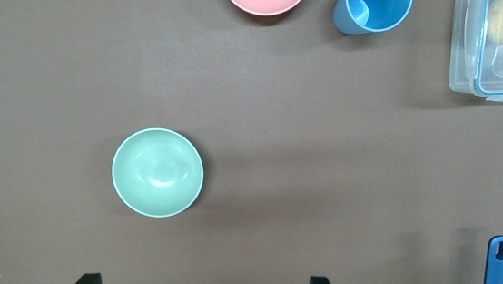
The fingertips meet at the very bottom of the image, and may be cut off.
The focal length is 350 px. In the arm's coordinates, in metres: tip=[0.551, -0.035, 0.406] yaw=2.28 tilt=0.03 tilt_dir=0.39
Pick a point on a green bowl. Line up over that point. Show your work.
Green bowl: at (158, 167)
Where the gripper would land: (225, 156)
Error right in the image ≈ -0.108 m
Error up in the image ≈ -0.015 m
Image right, in the arm's axes = (cos(yaw), sin(yaw)) = (cos(2.28), sin(2.28)) = (-0.651, 0.759)
Image up, in the arm's axes = (-sin(yaw), cos(yaw)) = (-0.759, -0.651)
Move = error right × image right + error up × image up = -0.108 × (-0.651, 0.759) + (-0.015) × (-0.759, -0.651) = (0.082, -0.072) m
Target = tip + move = (0.551, -0.035) + (0.082, -0.072) = (0.633, -0.107) m
Length of the move = √(0.082² + (-0.072)²) = 0.109 m
Lined up already (within 0.02 m)? 0.109 ≥ 0.02, so no
